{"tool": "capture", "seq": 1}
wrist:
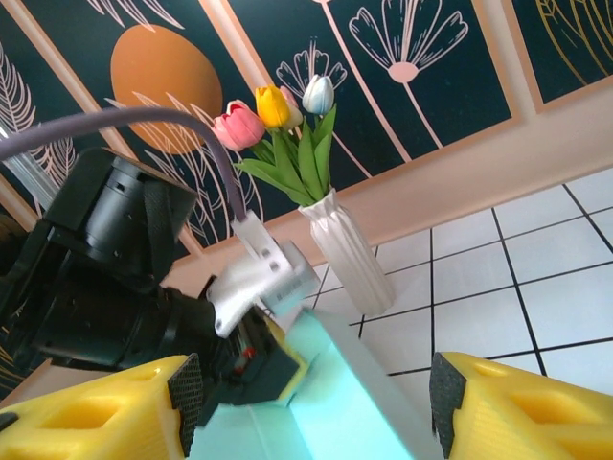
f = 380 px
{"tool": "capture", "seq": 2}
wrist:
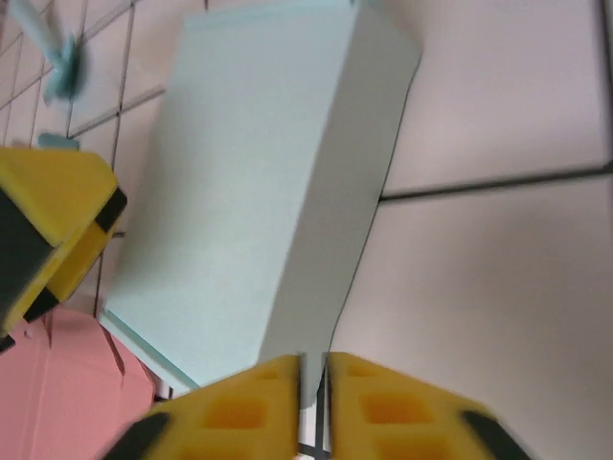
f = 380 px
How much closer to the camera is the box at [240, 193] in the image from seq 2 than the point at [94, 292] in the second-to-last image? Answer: 7.8 cm.
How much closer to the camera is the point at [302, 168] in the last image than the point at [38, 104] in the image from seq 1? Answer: 66.9 cm.
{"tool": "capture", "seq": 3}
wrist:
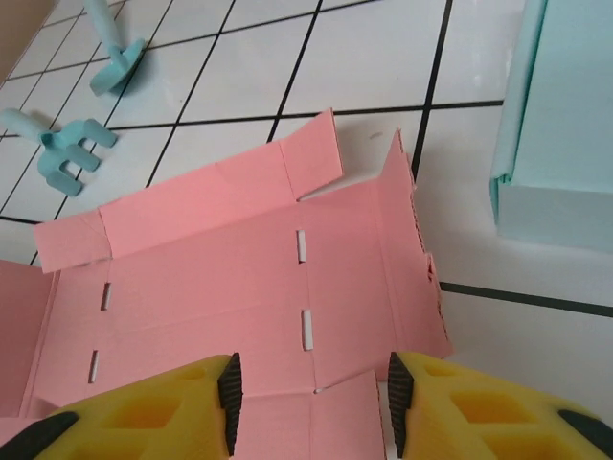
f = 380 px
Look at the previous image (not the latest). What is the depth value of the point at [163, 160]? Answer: Approximately 16.8 cm.
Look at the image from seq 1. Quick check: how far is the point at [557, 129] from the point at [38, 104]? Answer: Approximately 97.3 cm.
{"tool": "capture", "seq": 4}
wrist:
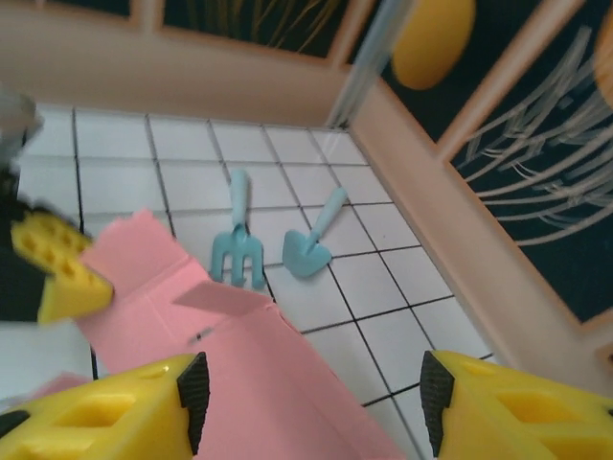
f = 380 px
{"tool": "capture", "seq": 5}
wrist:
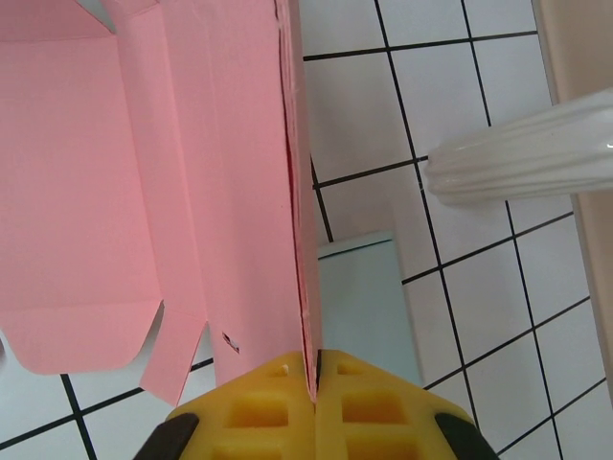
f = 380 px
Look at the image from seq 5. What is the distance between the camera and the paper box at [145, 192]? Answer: Approximately 20.6 cm.
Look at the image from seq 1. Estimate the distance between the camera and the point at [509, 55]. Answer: Approximately 52.5 cm.
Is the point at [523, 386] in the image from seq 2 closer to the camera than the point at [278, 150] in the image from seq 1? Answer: Yes.
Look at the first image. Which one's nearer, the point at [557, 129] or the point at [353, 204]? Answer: The point at [557, 129].
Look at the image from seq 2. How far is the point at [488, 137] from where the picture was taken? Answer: Approximately 13.1 cm.
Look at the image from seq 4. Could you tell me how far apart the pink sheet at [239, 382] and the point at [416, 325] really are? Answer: Approximately 35.4 cm.
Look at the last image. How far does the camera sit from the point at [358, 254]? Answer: Approximately 26.7 cm.
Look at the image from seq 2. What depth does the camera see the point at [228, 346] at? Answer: Approximately 13.3 cm.
